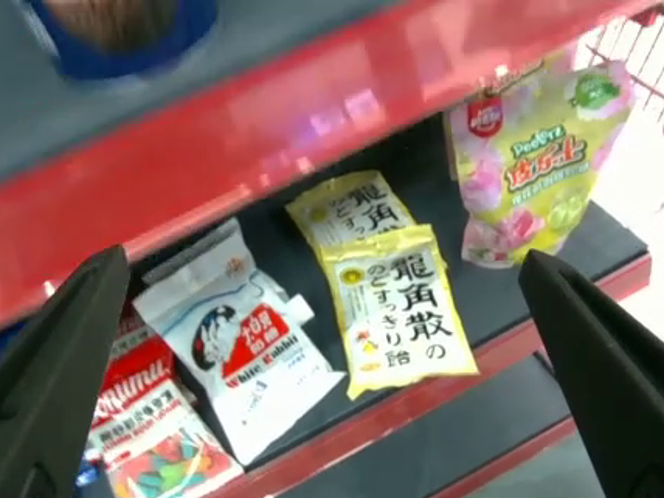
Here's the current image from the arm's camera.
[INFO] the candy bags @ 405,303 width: 12.3 cm
